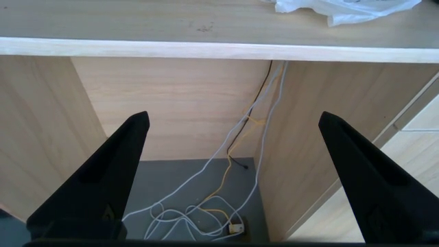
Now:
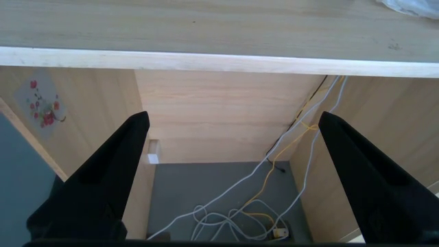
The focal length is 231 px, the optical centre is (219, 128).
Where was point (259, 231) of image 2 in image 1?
[215, 227]
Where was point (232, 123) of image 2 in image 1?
[186, 120]
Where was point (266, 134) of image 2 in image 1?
[223, 130]
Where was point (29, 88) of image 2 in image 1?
out of view
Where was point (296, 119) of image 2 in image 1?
[250, 114]
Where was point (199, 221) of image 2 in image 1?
[155, 217]
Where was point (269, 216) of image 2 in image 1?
[224, 212]
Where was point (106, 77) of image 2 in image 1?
[18, 72]
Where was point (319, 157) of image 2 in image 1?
[271, 152]
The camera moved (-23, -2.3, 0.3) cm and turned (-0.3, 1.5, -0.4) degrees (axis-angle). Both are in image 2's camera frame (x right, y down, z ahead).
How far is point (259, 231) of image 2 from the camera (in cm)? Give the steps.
In image 1: (215, 227)
Lens distortion: small
With the camera's turn undone = (215, 227) rotated by (0.3, -1.5, 0.4) degrees = (208, 226)
Disparity in x = 208 - 259 = -51 px
Pixels from centre = 208 - 219 = -11 px
Depth = (focal length × move right - pixels from centre × move ahead) / disparity = (231 × (-23) - (-11) × 0.3) / (-51) = (-5313 - (-3.3)) / (-51) = -5309.7 / (-51) = 104.1 cm
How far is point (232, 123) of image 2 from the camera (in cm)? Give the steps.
In image 1: (186, 120)
Lens distortion: small
With the camera's turn undone = (186, 120) rotated by (0.3, -1.5, 0.4) degrees = (180, 119)
Disparity in x = 180 - 232 = -52 px
Pixels from centre = 180 - 219 = -39 px
Depth = (focal length × move right - pixels from centre × move ahead) / disparity = (231 × (-23) - (-39) × 0.3) / (-52) = (-5313 - (-11.7)) / (-52) = -5301.3 / (-52) = 101.9 cm
